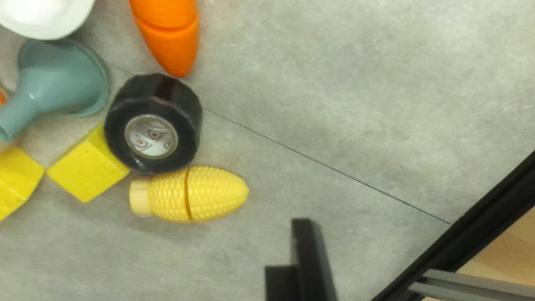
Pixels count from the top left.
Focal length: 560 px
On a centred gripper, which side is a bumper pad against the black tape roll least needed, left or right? Right.
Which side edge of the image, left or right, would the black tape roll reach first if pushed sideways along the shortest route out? Left.
